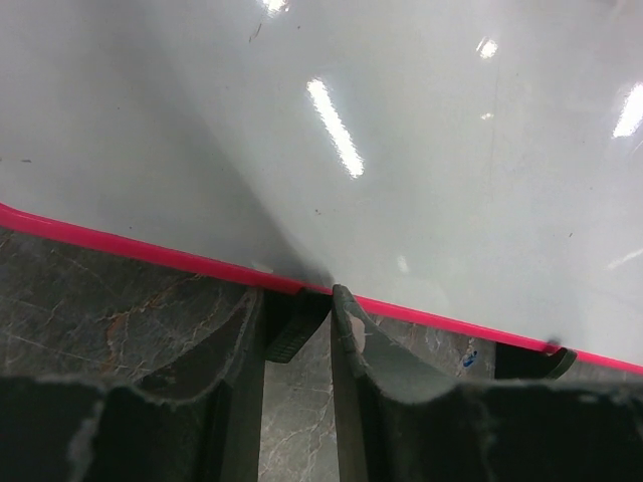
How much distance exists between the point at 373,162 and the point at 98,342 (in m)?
0.11

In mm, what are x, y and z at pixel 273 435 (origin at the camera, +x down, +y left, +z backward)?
(74, 18, -164)

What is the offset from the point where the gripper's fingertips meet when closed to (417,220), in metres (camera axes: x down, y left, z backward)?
(-0.027, -0.047, -0.030)

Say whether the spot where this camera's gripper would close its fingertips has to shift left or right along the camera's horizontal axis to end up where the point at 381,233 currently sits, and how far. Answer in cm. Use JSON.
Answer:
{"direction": "right", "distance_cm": 3.1}

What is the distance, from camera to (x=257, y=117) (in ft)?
0.47

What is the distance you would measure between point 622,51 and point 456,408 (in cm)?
24.4

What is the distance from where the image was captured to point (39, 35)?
11.2 cm

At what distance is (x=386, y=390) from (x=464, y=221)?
140 mm

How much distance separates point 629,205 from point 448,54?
13.9 centimetres

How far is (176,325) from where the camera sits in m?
0.15

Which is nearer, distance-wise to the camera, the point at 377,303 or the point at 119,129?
the point at 119,129

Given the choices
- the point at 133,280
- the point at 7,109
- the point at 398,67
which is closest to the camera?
the point at 7,109

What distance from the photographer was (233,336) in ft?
0.32

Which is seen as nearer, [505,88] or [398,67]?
[398,67]

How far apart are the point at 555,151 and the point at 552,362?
10.6cm

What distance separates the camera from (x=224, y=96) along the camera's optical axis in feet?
0.45

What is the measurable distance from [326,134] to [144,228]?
7.0 centimetres

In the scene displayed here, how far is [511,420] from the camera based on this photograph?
33mm

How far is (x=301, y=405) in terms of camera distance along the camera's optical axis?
17.2 centimetres

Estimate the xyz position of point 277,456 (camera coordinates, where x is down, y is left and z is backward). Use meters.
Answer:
(0.082, 0.017, -0.163)

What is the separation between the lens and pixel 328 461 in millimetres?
175

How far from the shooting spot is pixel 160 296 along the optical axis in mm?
147

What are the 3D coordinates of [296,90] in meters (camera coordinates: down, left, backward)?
(-0.051, 0.009, -0.148)

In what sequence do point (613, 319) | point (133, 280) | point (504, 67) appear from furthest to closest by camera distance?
point (613, 319)
point (504, 67)
point (133, 280)

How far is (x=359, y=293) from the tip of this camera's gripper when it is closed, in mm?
34

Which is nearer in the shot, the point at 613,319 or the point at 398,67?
the point at 398,67

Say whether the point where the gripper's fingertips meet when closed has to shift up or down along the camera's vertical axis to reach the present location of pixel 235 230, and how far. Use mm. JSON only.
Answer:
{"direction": "up", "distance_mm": 23}
